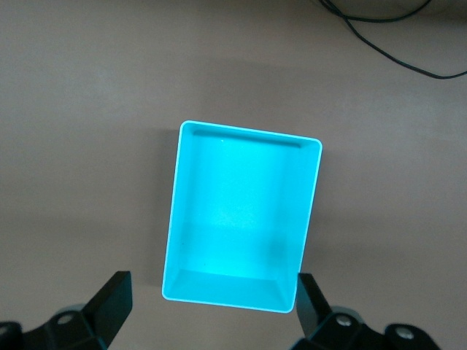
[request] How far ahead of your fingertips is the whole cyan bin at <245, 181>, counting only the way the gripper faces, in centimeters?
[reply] 41.6 centimeters
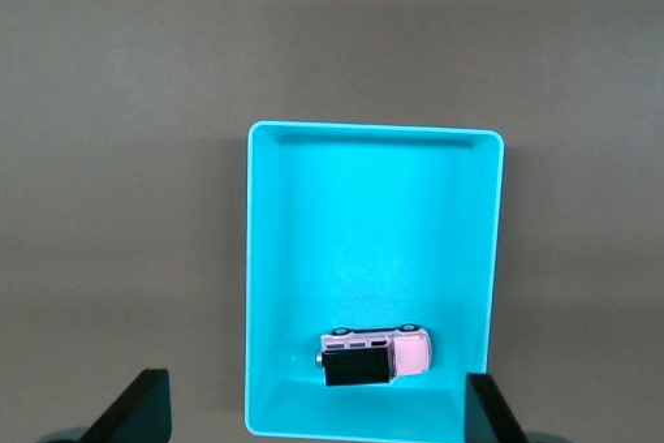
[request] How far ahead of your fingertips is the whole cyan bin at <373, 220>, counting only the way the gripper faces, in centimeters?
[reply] 41.7 centimeters
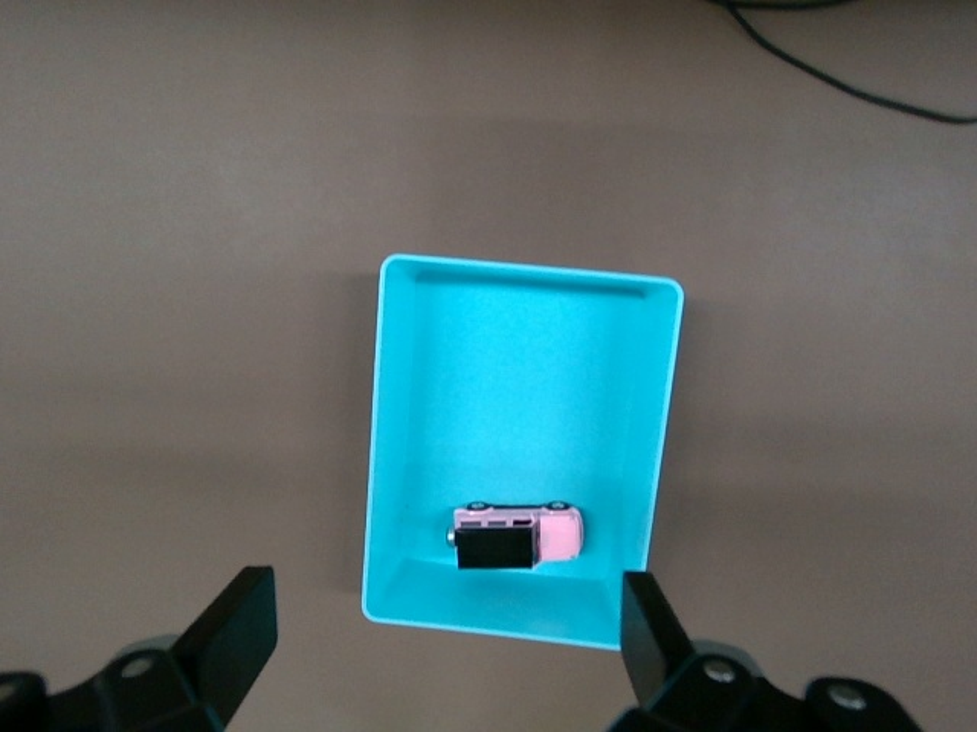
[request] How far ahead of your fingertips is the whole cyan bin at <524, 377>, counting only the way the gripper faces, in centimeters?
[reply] 41.4 centimeters
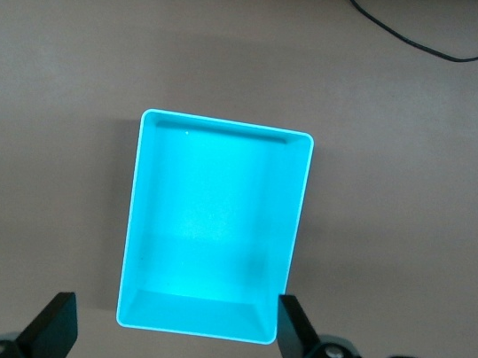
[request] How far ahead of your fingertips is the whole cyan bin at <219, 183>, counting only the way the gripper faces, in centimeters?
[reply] 41.5 centimeters
